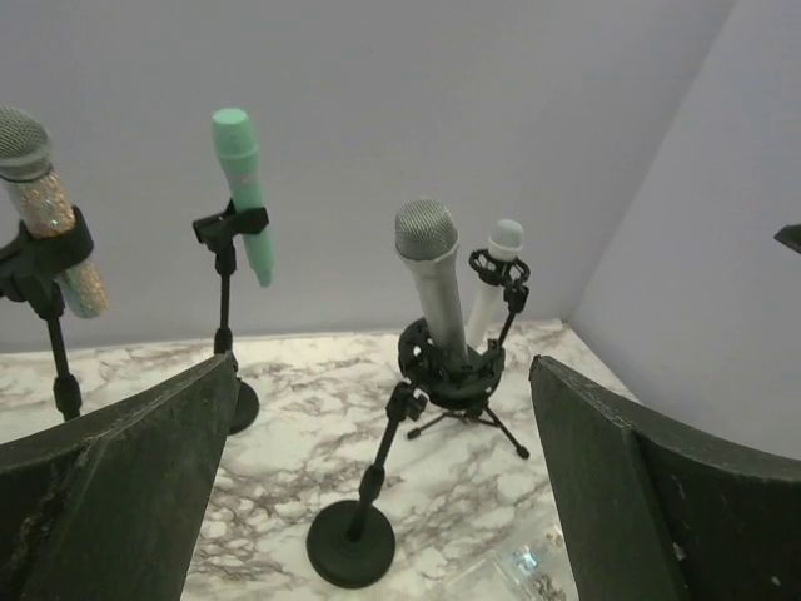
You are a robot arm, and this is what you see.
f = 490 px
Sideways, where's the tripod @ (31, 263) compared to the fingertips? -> 31.4 cm left
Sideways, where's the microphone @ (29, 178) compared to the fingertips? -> 29.8 cm left
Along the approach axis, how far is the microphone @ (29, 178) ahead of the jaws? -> approx. 25.2 cm
